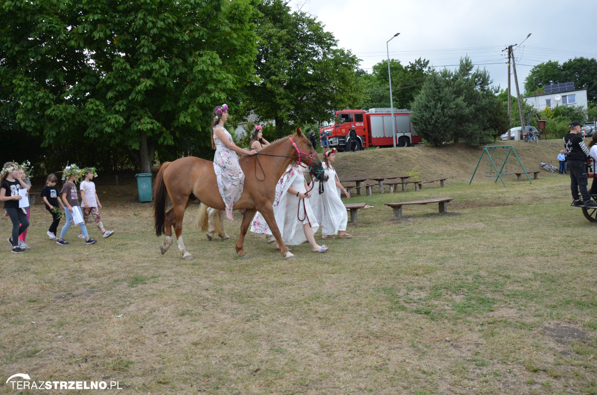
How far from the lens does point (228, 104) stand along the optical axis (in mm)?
18438

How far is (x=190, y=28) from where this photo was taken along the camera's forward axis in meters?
16.0

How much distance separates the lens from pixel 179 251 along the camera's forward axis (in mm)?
7953

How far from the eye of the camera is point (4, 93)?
1656 cm

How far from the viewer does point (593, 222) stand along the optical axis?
9.67 meters

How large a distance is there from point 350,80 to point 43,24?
18.4m

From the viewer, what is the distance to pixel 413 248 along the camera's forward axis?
8062mm

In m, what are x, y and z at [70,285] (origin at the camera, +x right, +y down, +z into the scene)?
(-3.17, 1.22, 6.27)

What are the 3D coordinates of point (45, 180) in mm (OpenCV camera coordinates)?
(-11946, -784, 21281)

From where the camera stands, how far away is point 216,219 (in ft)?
32.6

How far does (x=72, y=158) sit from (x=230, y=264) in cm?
1827

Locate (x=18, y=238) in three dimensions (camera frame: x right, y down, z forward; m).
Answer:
(-5.67, 0.83, 9.16)

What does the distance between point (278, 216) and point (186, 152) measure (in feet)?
46.3

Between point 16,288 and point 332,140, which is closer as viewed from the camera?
point 16,288

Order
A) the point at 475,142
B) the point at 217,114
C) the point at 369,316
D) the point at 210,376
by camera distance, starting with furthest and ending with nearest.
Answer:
1. the point at 475,142
2. the point at 217,114
3. the point at 369,316
4. the point at 210,376

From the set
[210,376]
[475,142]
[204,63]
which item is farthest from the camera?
[475,142]

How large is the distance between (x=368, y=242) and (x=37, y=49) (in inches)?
515

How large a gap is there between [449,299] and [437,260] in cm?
190

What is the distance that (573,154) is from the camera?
31.6 feet

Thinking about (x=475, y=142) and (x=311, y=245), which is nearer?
(x=311, y=245)

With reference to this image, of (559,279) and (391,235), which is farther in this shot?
(391,235)

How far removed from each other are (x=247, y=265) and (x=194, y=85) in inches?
398

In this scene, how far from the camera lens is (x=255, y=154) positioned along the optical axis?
7910mm
